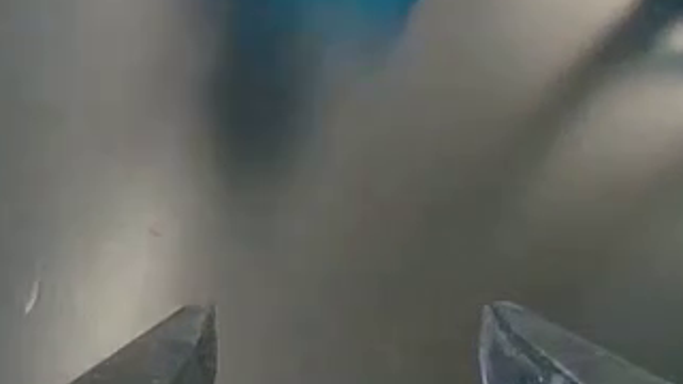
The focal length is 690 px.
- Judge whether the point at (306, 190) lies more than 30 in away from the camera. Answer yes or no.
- No
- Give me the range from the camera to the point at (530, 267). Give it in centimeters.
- Roughly 37.1 cm
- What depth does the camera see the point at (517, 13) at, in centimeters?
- Roughly 46.7 cm
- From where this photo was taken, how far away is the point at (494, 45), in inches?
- Roughly 17.3 in
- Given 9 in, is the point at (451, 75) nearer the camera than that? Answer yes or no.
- No
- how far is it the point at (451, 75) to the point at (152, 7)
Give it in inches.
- Roughly 6.9 in
